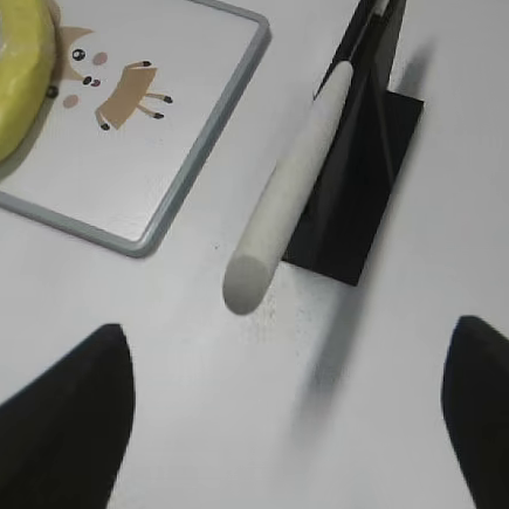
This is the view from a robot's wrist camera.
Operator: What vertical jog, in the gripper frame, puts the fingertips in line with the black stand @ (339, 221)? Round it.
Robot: Down by 7cm
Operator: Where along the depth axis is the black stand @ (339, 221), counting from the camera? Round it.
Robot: 38cm
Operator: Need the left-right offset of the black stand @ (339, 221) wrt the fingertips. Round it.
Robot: Right by 4cm
